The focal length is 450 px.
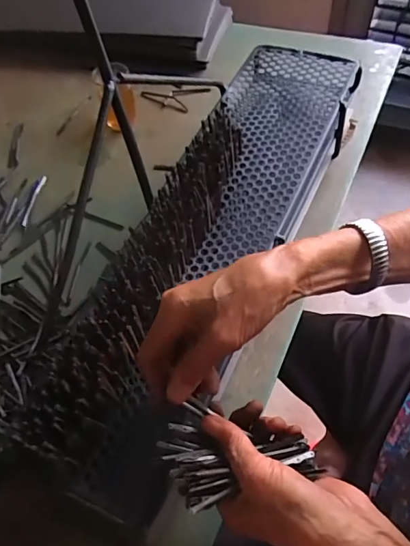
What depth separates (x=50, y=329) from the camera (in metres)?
0.517

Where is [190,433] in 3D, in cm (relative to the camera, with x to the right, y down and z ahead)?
(-1.1, 12.1, 32.4)

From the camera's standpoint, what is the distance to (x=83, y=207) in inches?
24.87

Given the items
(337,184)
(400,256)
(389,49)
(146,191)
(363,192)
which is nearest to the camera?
(400,256)

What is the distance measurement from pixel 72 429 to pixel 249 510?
156 millimetres

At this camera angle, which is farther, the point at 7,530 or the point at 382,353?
the point at 382,353

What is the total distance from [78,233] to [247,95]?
0.278 meters

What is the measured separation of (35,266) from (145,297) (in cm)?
24.8

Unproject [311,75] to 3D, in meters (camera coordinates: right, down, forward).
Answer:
(0.136, -0.249, 0.610)

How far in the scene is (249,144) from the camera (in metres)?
0.548

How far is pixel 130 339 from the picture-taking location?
384mm

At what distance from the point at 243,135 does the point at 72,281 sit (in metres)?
0.274

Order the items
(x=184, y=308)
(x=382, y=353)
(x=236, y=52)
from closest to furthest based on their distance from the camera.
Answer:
(x=184, y=308) < (x=382, y=353) < (x=236, y=52)

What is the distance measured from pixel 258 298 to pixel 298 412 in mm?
401

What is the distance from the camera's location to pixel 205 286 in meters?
0.312

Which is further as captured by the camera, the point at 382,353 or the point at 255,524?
the point at 382,353

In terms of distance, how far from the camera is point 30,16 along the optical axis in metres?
0.914

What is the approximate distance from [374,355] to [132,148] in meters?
0.374

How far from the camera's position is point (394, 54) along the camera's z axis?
77.3 cm

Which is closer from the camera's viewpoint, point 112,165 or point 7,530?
point 7,530

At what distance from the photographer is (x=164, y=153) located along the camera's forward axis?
71.2 centimetres

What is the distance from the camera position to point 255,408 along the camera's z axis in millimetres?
327

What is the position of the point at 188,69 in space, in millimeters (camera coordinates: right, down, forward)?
(-28, -340, 806)
